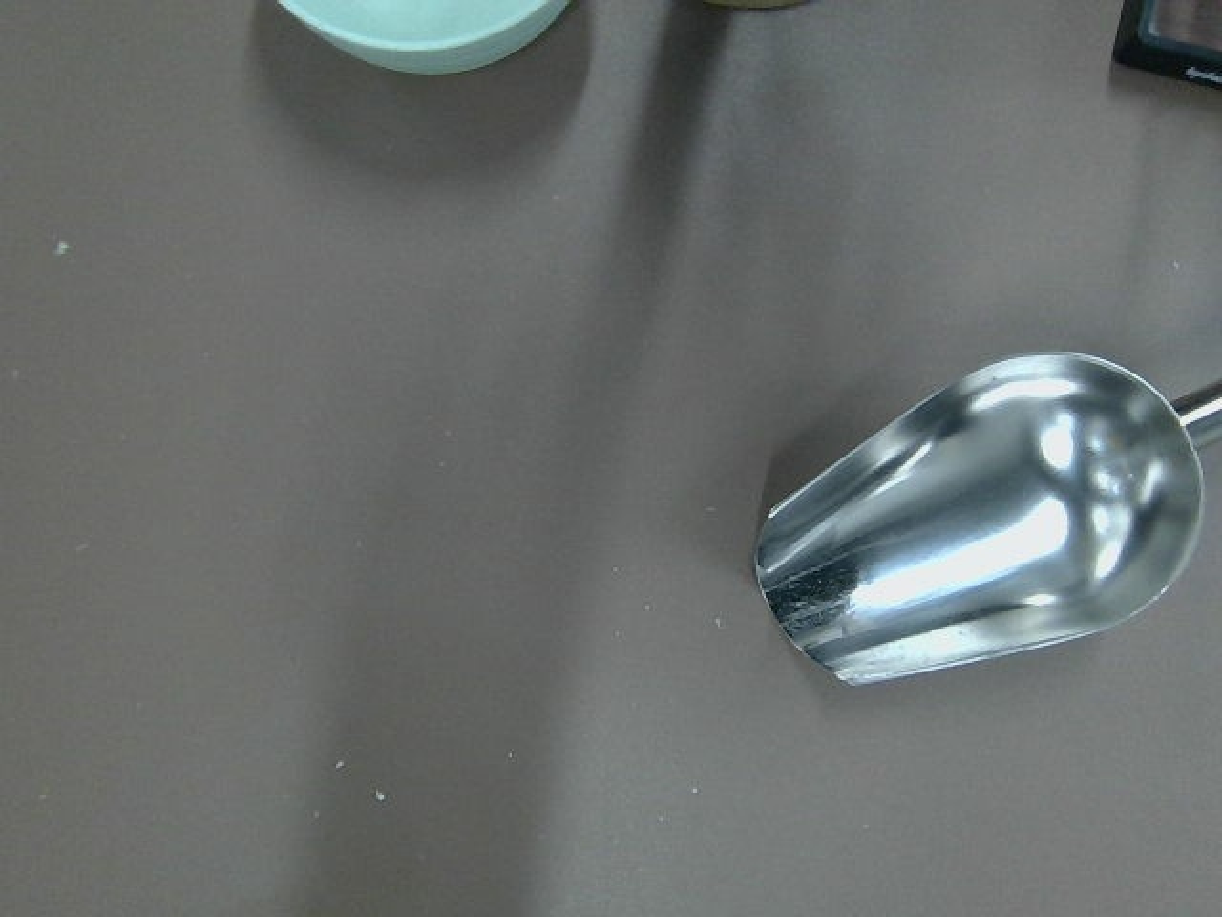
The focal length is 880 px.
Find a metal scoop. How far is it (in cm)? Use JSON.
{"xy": [984, 516], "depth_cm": 31.1}
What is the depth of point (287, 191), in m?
0.35
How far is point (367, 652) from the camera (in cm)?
33.6
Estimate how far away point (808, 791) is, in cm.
33.2
